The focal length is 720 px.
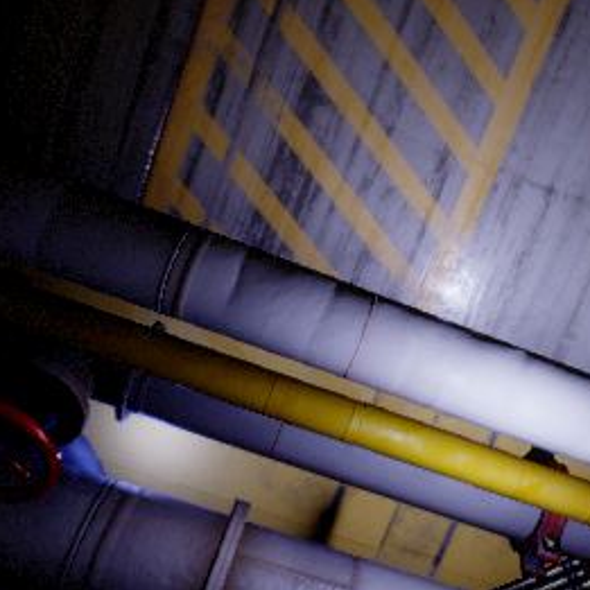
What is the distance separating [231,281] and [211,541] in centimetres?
157

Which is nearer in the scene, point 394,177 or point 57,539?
point 57,539

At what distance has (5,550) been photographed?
4173mm

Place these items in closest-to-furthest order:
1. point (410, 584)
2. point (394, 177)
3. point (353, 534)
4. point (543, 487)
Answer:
1. point (543, 487)
2. point (410, 584)
3. point (394, 177)
4. point (353, 534)

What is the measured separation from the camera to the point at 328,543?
5374 mm

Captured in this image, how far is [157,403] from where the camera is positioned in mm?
4478

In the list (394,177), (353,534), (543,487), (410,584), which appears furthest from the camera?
(353,534)

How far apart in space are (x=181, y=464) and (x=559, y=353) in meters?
2.80

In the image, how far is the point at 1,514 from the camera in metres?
4.20

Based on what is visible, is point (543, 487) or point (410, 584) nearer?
point (543, 487)

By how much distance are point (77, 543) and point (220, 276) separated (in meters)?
1.69

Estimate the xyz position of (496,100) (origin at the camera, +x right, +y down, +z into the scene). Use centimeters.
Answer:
(131, -126, 454)

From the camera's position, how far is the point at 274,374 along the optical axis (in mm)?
4091

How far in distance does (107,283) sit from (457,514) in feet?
8.21

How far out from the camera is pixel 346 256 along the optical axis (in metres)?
4.89

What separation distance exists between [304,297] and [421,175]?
1.46 metres

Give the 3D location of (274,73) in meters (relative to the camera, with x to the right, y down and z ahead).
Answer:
(-0.10, -1.40, 4.68)

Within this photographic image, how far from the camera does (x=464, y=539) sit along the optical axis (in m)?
5.27

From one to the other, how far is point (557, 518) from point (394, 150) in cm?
258

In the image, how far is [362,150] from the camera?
4.72 meters

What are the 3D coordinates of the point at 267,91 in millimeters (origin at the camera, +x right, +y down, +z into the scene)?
(-142, -1289, 4709)

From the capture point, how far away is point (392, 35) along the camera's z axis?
4.54 m

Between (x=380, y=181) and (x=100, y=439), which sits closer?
(x=380, y=181)
